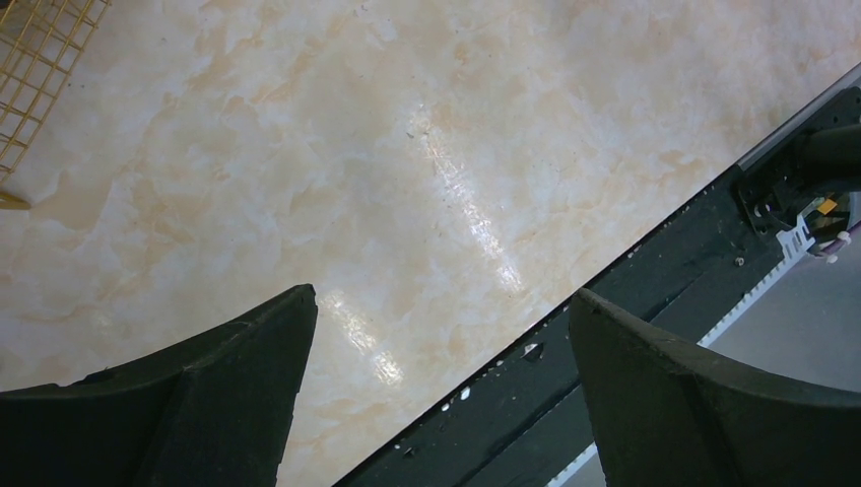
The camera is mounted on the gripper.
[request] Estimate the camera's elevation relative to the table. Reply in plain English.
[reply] It's 302 mm up.
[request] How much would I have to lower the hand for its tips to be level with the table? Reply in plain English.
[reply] The drop is 163 mm.
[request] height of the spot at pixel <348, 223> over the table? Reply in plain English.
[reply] Its height is 0 mm.
